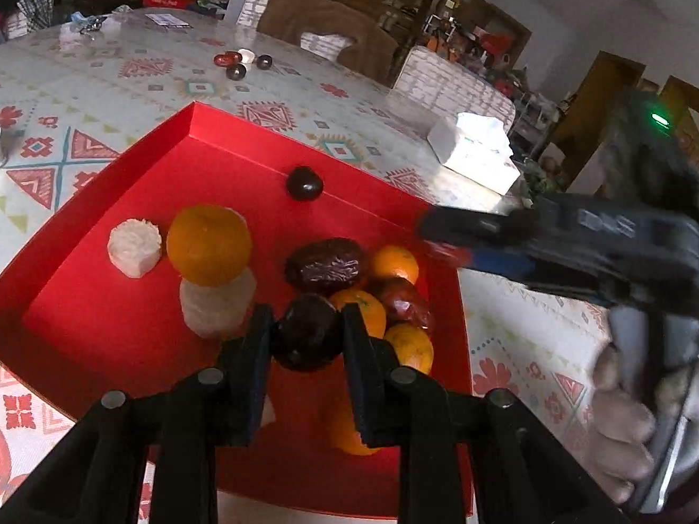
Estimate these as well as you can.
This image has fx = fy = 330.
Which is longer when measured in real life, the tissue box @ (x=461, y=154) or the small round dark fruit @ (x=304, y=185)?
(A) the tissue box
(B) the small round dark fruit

A

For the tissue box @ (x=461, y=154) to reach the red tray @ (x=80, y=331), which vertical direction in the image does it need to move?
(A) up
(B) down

B

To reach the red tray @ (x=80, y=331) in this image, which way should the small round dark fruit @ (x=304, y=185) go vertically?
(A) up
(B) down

B

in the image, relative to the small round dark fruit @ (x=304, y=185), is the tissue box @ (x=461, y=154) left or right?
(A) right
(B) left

A

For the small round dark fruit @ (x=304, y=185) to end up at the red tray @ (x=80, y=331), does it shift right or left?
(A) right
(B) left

B

